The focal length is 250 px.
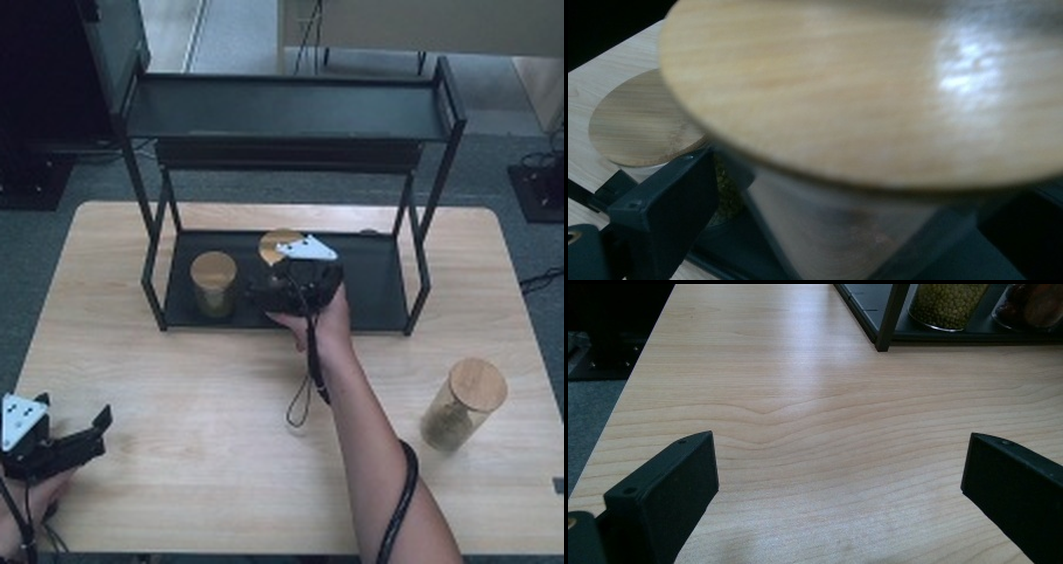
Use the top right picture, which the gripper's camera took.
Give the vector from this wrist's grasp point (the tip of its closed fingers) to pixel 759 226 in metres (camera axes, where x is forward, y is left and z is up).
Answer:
(0.059, 0.047, -0.053)

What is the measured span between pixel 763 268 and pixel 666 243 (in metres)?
0.109

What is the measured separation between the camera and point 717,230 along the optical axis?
0.173 meters

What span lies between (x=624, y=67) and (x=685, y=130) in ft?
0.941

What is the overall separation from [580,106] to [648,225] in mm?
317

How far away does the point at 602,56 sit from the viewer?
344 mm

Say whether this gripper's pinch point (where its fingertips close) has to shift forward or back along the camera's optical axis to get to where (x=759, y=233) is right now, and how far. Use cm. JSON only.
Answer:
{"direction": "forward", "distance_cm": 5.8}

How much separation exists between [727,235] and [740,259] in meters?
0.019

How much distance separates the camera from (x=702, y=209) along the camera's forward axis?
0.080 m

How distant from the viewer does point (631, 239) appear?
0.187 feet

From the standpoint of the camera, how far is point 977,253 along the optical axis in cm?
15.9

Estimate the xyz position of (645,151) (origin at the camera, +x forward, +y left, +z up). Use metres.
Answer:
(0.113, 0.076, -0.005)

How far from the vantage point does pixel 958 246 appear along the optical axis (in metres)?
0.163

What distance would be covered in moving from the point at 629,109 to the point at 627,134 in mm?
18

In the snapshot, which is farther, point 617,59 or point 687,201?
point 617,59

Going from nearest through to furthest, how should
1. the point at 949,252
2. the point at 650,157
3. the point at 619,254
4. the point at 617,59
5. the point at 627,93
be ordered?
the point at 619,254
the point at 650,157
the point at 627,93
the point at 949,252
the point at 617,59

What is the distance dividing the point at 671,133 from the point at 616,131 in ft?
0.090

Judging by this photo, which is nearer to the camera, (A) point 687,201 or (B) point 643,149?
(A) point 687,201

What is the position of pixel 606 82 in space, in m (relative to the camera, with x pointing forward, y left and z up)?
(0.305, 0.252, 0.070)

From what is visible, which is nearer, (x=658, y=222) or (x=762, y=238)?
(x=658, y=222)

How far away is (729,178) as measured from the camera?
0.149 metres

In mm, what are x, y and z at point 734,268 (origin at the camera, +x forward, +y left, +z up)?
(158, 50, -81)

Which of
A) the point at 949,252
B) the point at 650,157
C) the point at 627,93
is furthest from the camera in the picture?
the point at 949,252

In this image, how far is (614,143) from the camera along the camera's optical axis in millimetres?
116

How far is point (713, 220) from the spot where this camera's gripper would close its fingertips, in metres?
0.109

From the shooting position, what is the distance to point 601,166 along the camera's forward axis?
225 millimetres

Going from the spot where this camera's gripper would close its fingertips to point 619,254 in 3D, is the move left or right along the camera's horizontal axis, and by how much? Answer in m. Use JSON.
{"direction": "left", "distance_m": 0.051}
